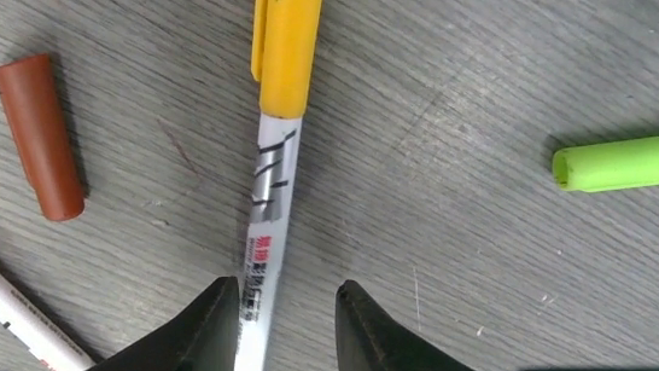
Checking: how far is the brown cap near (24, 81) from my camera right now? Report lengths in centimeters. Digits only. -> 11.7
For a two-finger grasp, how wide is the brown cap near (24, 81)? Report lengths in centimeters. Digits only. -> 1.2
